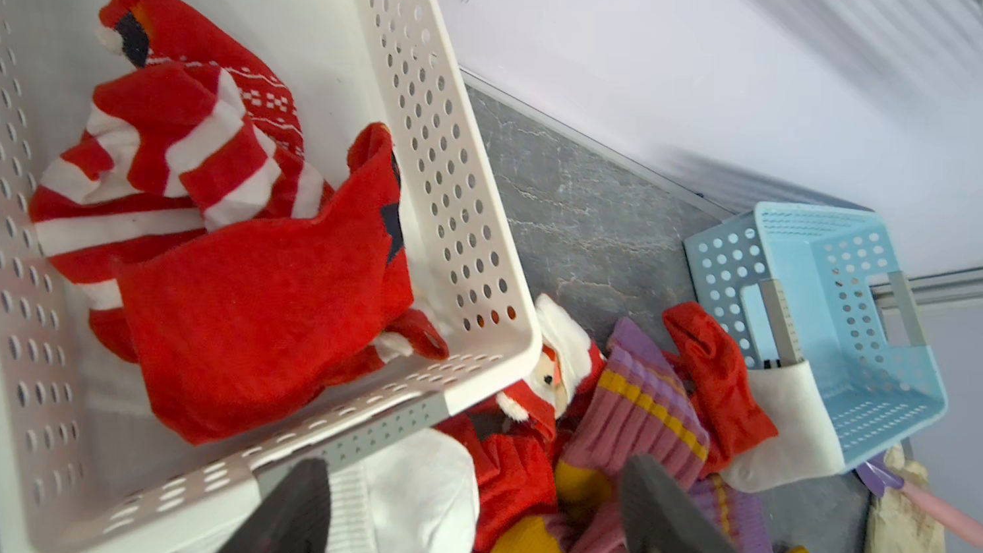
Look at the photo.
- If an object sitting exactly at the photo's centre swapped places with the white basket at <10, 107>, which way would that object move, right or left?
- Left.
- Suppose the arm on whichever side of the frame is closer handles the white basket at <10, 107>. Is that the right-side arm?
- No.
